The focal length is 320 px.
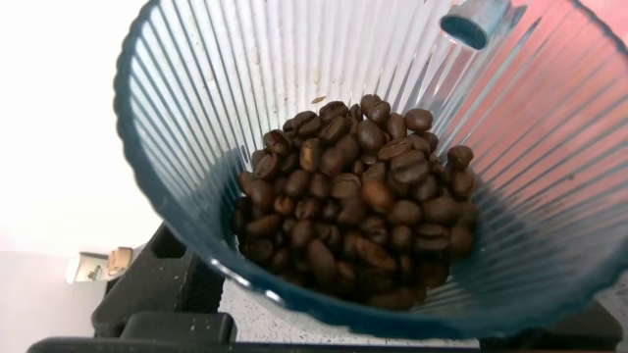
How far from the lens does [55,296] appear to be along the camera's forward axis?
3.108 feet

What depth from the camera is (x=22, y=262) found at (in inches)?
36.46

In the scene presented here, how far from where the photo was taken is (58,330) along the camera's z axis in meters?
0.93

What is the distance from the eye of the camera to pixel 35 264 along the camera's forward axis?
3.092ft

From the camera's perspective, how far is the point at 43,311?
0.92 meters

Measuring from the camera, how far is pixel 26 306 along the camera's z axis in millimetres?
905
